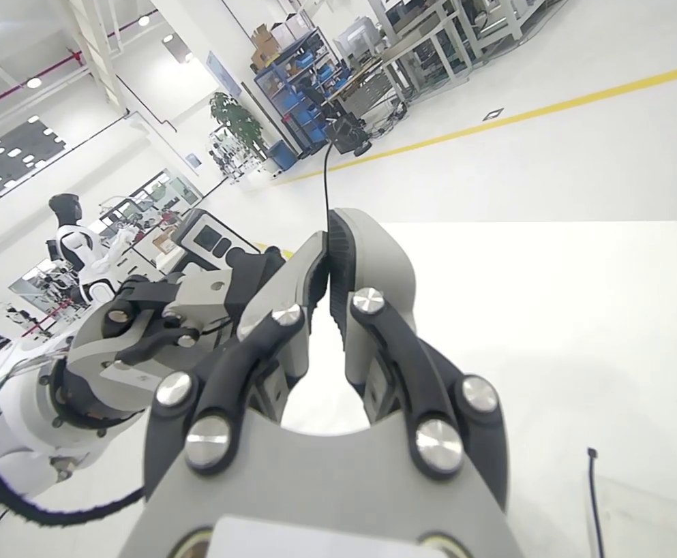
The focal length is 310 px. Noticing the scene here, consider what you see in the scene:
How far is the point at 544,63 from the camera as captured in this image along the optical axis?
2.200 meters

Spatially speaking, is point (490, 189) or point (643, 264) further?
point (490, 189)

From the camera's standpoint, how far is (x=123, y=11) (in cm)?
445.3

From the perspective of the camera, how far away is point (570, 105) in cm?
167.1

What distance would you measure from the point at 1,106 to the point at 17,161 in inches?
36.11

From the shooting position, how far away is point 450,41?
118.03 inches

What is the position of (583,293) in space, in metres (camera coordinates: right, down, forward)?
(0.237, 0.011, 0.311)

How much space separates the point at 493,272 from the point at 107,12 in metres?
7.148

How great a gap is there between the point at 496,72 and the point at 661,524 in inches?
137.54

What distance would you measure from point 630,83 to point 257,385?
2347 millimetres

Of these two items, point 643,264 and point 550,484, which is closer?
point 550,484

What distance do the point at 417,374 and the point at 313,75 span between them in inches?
192.88

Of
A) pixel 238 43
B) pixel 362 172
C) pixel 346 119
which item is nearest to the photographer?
pixel 362 172

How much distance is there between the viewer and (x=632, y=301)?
0.928ft

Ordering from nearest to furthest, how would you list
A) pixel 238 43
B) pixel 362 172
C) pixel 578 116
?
1. pixel 578 116
2. pixel 362 172
3. pixel 238 43

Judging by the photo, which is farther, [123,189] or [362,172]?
[123,189]

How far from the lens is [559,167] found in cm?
143.5

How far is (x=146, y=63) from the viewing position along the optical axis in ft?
17.053

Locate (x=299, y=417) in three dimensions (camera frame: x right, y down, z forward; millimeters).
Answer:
(-50, 167, 410)

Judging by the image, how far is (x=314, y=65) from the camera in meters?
3.896

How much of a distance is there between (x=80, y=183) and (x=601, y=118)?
718.5 centimetres

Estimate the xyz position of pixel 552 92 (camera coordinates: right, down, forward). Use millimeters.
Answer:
(1409, -1236, 1874)

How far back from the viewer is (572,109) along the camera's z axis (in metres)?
1.651
